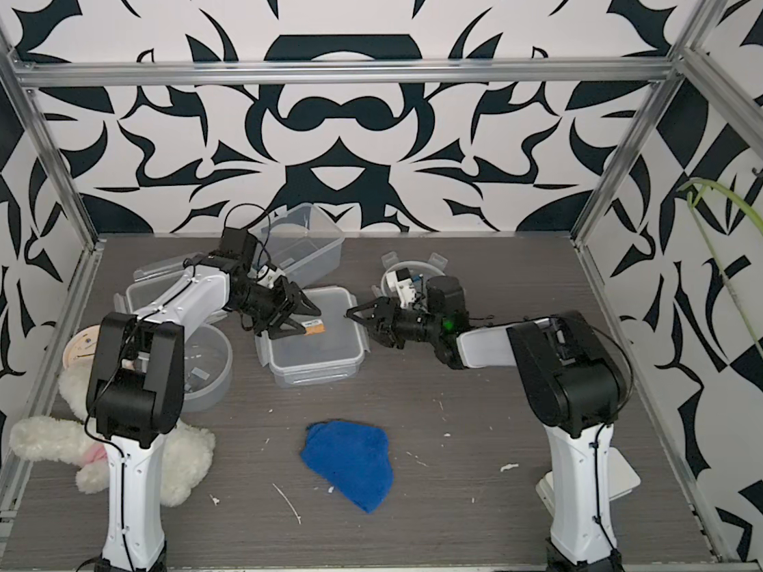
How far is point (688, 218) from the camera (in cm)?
89.3
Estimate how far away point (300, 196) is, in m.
1.16
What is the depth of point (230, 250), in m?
0.84
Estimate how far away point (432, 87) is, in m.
0.99
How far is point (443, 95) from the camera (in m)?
1.00
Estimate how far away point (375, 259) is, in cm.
117.0
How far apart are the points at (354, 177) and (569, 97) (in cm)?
44.9
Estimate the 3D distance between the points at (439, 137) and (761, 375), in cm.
67.2
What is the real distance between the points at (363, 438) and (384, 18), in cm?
71.8
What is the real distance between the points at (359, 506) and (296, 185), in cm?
67.8
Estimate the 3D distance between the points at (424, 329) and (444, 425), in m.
0.18
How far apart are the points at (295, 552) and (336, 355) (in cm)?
32.5
